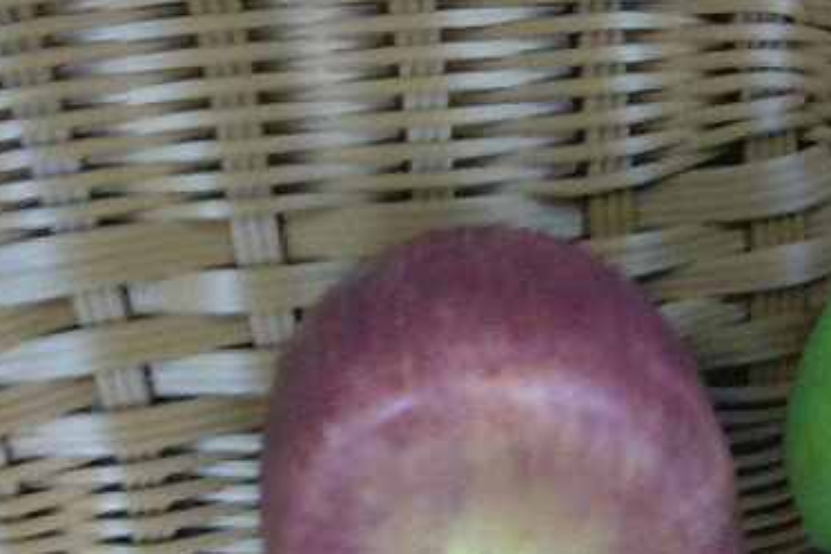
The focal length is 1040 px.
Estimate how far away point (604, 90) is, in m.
0.192
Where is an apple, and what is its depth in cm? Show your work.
Position in the image: (497, 503)
Edges: (261, 485), (734, 485)
Size in the image = 734 - 261 = 473 px
Physical size ~ 6.7 cm
Distance from the camera = focal length * physical size / size in the image = 1040 * 6.7 / 473 = 14.7 cm
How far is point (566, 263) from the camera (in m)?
0.159
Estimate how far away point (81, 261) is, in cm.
19.0
